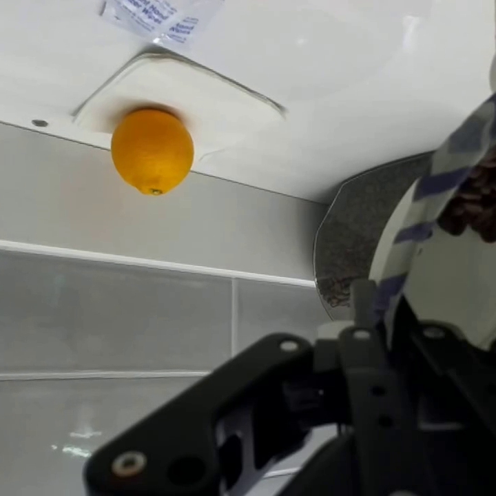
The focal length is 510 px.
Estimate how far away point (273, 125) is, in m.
0.428
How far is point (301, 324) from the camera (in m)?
0.585
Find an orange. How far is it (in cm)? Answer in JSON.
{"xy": [152, 143], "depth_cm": 37.9}
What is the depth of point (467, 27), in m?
0.318
